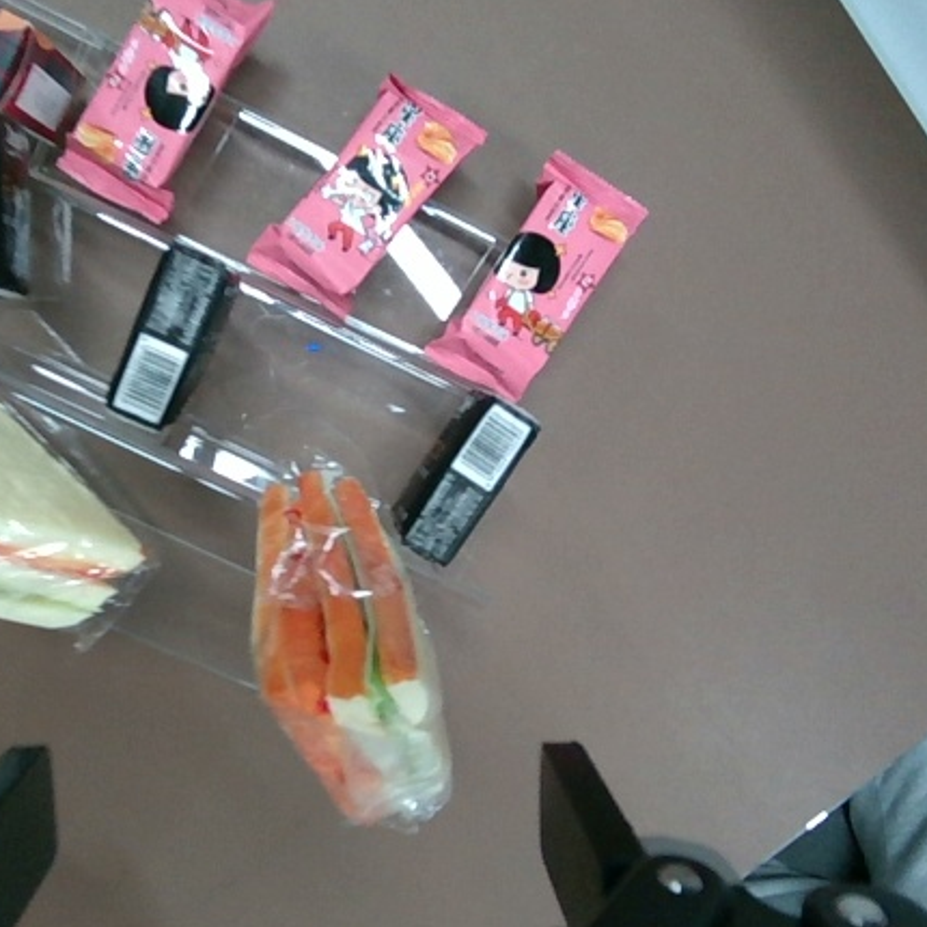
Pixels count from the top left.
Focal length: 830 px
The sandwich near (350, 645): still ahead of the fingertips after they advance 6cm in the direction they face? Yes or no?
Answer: yes
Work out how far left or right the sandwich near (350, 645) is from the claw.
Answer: right by 0.7cm
